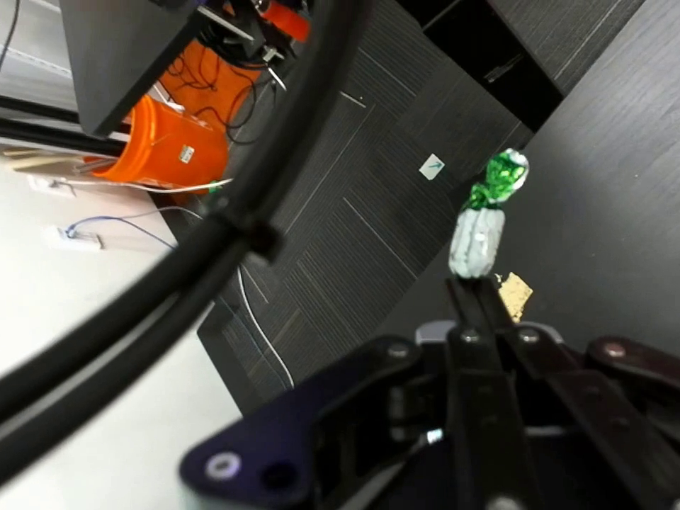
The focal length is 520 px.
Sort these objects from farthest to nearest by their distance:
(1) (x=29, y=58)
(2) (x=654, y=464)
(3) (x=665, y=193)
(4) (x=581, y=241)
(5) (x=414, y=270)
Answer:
(1) (x=29, y=58) > (5) (x=414, y=270) > (4) (x=581, y=241) > (3) (x=665, y=193) > (2) (x=654, y=464)

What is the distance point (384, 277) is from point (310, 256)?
0.285 metres

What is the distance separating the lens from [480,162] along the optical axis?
1.279 metres

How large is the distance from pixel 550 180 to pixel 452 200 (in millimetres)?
828

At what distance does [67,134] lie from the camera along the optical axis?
63.35 inches

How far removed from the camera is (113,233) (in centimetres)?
168.1

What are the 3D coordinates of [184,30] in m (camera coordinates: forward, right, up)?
(0.438, -0.127, 0.185)

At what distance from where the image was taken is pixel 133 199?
1873 mm

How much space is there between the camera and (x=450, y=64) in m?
1.362

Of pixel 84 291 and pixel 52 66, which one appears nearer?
pixel 84 291

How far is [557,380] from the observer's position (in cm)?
10.0

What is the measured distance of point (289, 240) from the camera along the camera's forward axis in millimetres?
1668

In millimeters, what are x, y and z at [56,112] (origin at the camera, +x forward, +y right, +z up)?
(1572, -821, 416)

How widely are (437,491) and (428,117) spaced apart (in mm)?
1388

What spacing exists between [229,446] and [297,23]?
48.1 cm

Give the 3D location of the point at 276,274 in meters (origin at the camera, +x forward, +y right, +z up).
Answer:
(1.688, -0.201, -0.063)

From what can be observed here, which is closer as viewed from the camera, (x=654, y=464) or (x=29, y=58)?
(x=654, y=464)

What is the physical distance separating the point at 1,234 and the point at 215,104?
0.878 metres

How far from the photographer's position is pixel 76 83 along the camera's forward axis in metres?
0.538

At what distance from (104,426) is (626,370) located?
1.378 metres

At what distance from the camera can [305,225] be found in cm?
163.1

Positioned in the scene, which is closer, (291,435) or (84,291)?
(291,435)

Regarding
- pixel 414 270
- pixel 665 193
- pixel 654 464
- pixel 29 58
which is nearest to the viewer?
pixel 654 464
